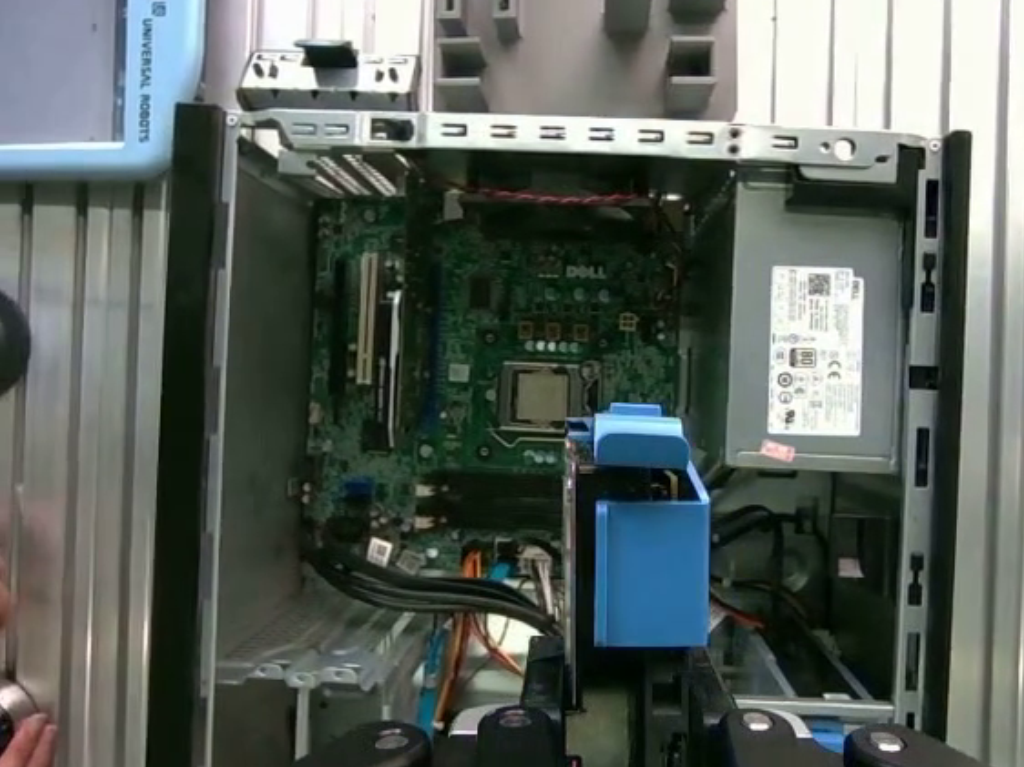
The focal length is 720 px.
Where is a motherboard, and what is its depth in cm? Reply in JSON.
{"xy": [489, 323], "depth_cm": 47.6}
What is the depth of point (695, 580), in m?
0.123
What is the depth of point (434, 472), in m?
0.472
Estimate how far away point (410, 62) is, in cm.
36.7
